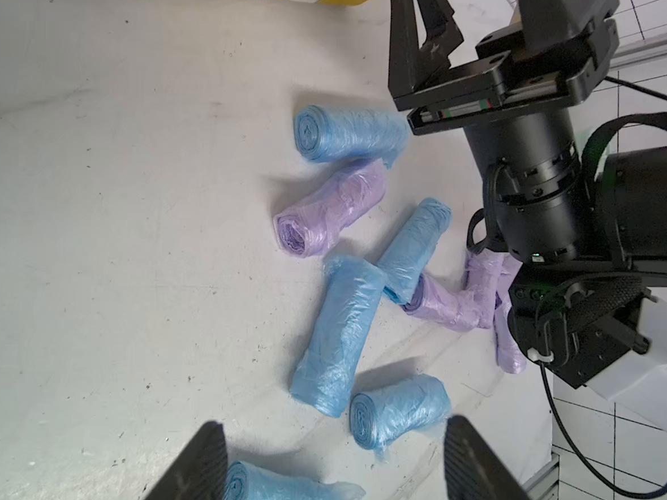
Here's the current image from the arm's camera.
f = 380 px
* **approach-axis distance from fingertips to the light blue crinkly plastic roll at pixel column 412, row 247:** 24 cm
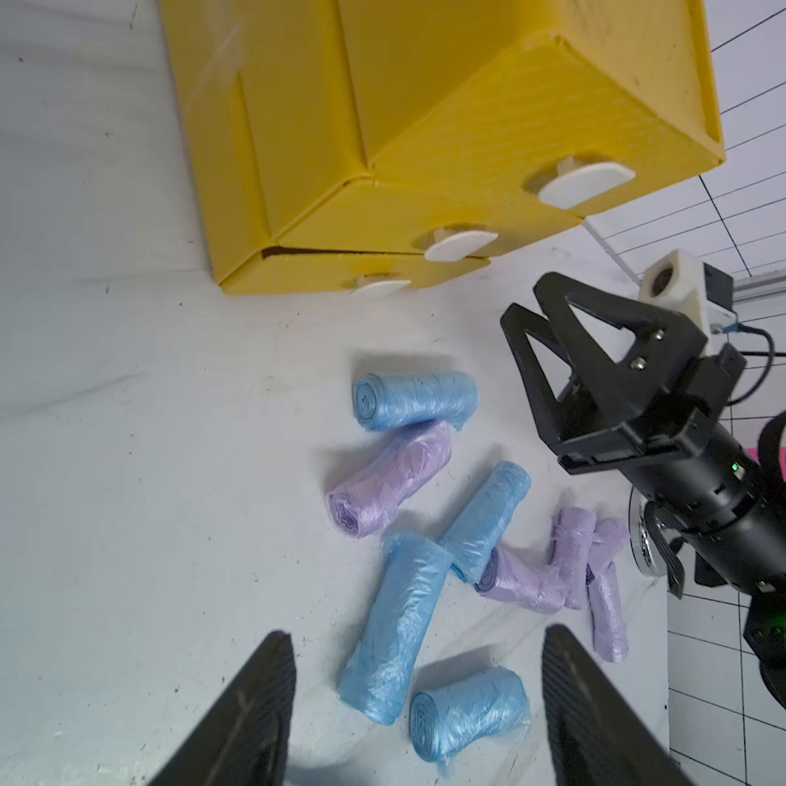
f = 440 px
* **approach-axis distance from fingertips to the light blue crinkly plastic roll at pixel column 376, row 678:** 11 cm
